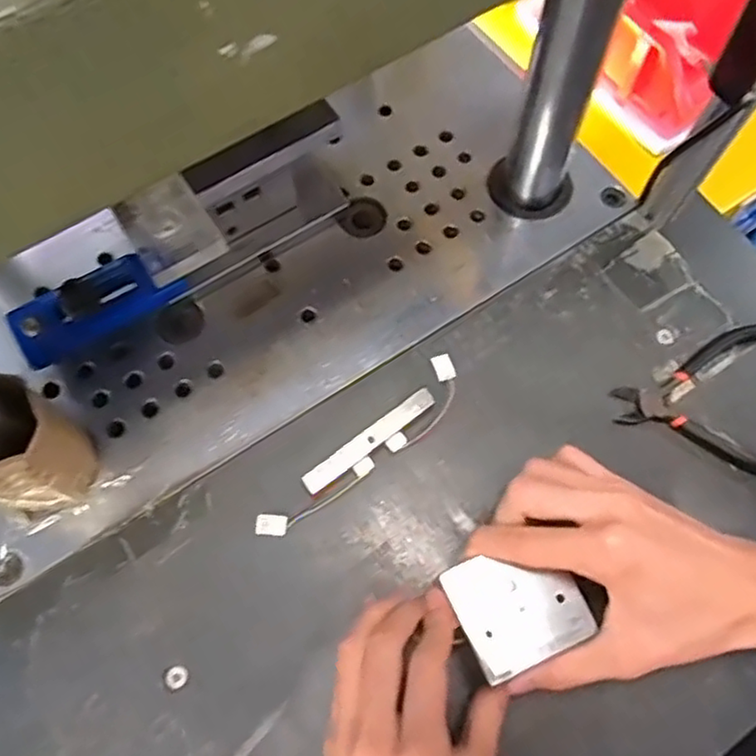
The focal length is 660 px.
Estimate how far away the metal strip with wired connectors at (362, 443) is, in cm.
41.9
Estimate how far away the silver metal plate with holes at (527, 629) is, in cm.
35.0
